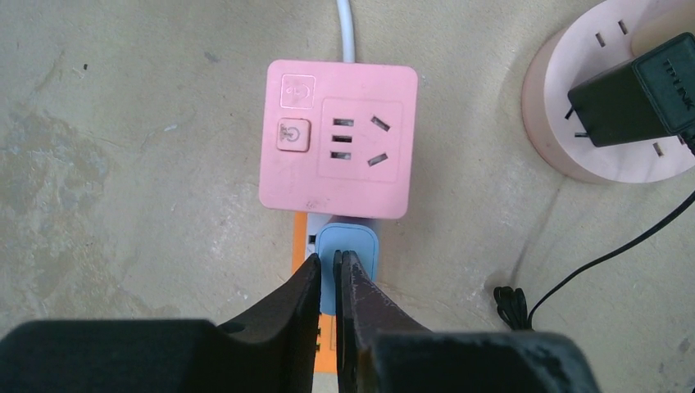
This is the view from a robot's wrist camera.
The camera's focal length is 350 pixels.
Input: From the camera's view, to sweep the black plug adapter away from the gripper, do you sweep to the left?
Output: no
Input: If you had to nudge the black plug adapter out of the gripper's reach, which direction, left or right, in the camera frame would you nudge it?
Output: right
